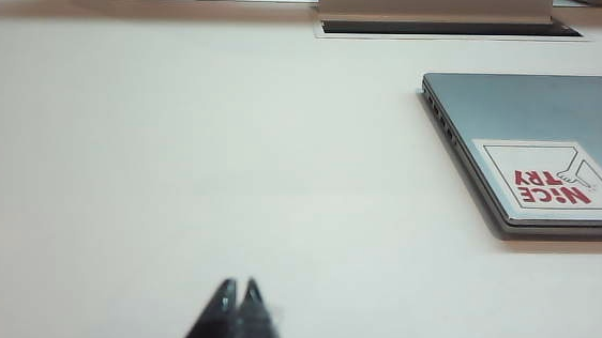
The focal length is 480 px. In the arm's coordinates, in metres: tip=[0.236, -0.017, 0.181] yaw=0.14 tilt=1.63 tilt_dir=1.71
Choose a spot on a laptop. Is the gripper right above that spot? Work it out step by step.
Laptop: pixel (537, 138)
Where the gripper would land: below the image
Gap right in the image ≈ 0.223 m
Gap up in the image ≈ 0.298 m
Image right, in the arm's axes = (cos(yaw), sin(yaw)) = (cos(0.14), sin(0.14)) = (0.990, 0.140)
Image up, in the arm's axes = (-sin(yaw), cos(yaw)) = (-0.140, 0.990)
Move = gap right · image right + gap up · image up = 0.223 · (0.990, 0.140) + 0.298 · (-0.140, 0.990) = (0.179, 0.326) m
New position = tip + move = (0.236, -0.017) + (0.179, 0.326) = (0.415, 0.309) m
Length of the move = √(0.179² + 0.326²) = 0.372 m
Lined up (within 0.02 m)? 0.372 ≥ 0.02, so no
